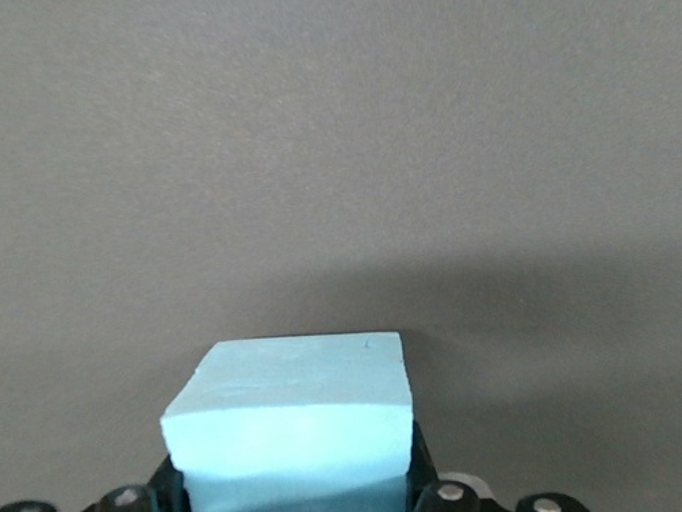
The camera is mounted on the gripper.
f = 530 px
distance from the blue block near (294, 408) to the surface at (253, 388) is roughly eighteen millimetres
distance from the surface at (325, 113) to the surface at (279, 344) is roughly eighty-one millimetres
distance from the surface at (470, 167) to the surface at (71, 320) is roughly one hundred fifty-six millimetres
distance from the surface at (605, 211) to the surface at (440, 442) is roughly one hundred two millimetres
